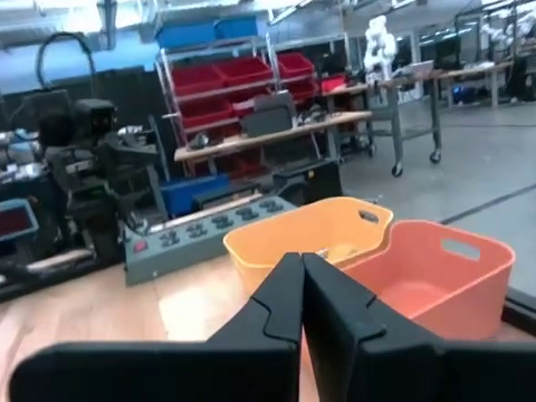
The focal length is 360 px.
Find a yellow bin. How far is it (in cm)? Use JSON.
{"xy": [334, 228], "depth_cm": 55.4}
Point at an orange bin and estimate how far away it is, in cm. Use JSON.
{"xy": [456, 278], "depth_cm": 37.6}
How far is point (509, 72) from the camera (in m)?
4.81
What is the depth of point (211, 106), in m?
3.44
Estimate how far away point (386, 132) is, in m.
3.81
